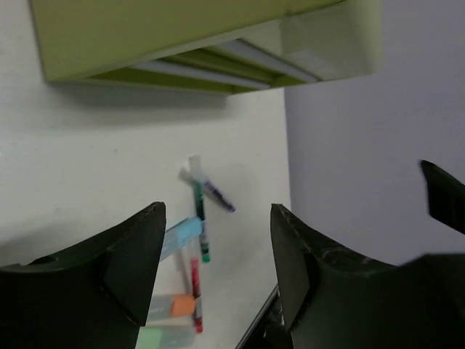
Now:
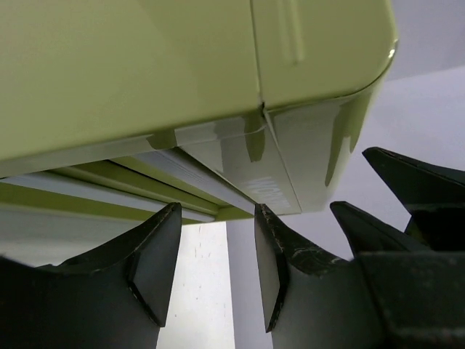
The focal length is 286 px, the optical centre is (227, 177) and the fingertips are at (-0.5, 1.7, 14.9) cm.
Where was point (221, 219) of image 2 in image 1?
[276, 86]
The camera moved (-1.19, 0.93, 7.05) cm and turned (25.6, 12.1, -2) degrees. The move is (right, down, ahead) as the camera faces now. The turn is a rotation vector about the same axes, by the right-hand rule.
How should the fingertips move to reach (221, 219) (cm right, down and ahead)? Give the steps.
Same point in image 1: (276, 86)
Lens distortion: small
Corrected for the turn = (276, 86) rotated by (-25.6, -12.1, 2) degrees = (214, 218)
Parallax in x = 214 − 221 = -7 px, too small to triangulate
Depth ≈ 33.9 cm
Right of the camera = (x − centre x) × depth / focal length = (221 − 227) × 33.9 / 286 = -0.7 cm
Down from the camera = (y − centre y) × depth / focal length = (219 − 177) × 33.9 / 286 = 5.0 cm
Offset = (right, down, depth) − fingertips = (-0.7, 5.0, 33.9) − (-0.5, 1.7, 14.9) = (-0.2, 3.3, 19.0) cm
Would the fingertips close on that exact spot? no
